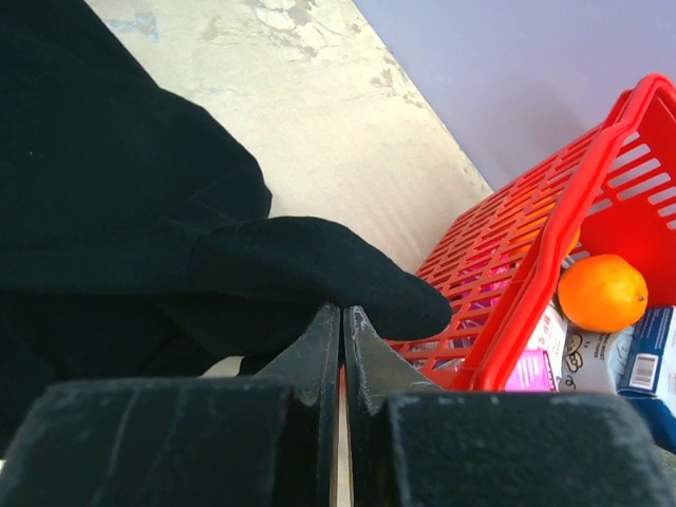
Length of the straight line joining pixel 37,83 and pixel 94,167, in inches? ~2.9 in
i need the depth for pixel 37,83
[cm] ~30.3 cm
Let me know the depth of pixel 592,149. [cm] ~25.2 cm
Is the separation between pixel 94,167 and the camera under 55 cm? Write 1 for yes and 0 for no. 1
